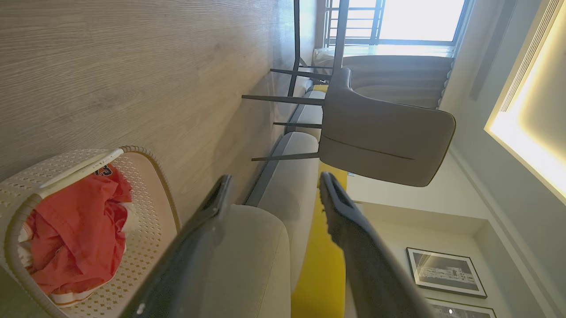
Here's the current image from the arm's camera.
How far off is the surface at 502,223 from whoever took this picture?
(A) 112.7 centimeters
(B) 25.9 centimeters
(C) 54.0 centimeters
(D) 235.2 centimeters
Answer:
(D) 235.2 centimeters
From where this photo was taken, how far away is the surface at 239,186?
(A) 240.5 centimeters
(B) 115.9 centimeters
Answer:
(B) 115.9 centimeters
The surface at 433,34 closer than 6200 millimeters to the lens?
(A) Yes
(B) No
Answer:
(A) Yes
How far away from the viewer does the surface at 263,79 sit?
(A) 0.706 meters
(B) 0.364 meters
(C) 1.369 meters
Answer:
(C) 1.369 meters
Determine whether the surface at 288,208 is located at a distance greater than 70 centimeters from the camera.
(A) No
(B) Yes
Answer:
(B) Yes
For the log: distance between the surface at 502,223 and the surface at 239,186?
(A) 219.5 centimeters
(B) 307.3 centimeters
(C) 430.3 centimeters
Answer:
(B) 307.3 centimeters
